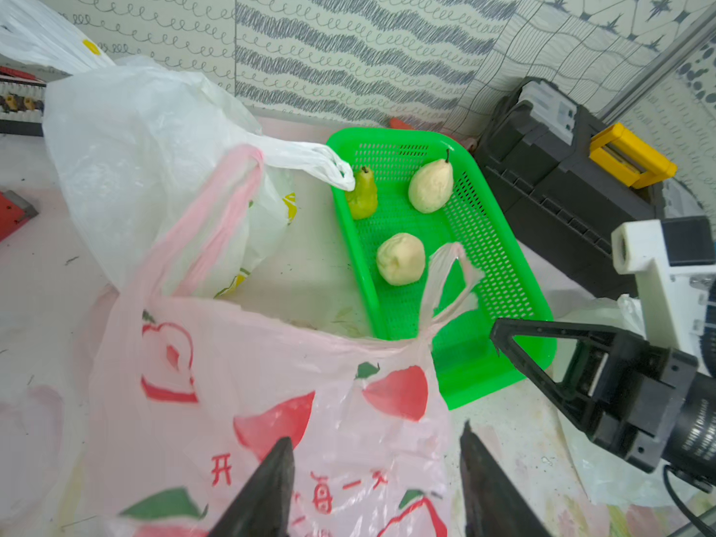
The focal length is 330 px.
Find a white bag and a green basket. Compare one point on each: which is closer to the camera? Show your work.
White bag: at (142, 124), depth ≈ 25.6 cm
Green basket: at (477, 378), depth ≈ 40.0 cm
Compare the depths: 25.6 < 40.0
Closer to the camera: white bag
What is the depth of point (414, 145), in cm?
53.2
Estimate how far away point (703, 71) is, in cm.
62.8
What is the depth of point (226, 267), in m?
0.344
